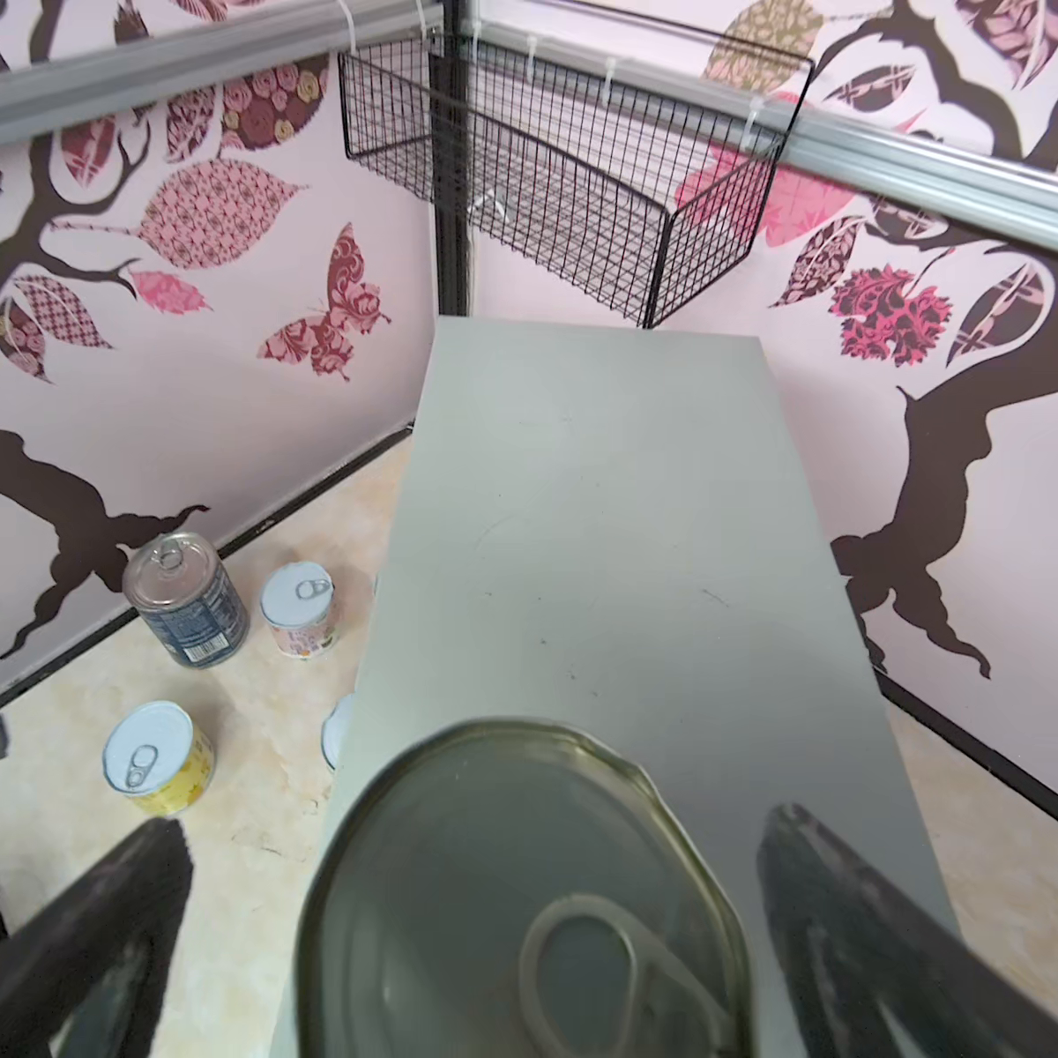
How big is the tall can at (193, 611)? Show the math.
Actual span ≈ 13.1 cm
Edges: (151, 542), (222, 659)
Span in the image = √((222 - 151)² + (659 - 542)²) = 137 px
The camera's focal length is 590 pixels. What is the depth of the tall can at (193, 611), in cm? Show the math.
Distance = focal length × actual span / span in the image = 590 × 13.1 / 137 = 56.4 cm
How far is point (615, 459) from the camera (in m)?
0.315
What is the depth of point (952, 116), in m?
0.394
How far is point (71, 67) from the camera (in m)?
0.420
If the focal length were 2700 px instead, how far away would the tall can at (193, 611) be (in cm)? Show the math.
Distance = focal length × actual span / span in the image = 2700 × 13.1 / 137 = 258.2 cm
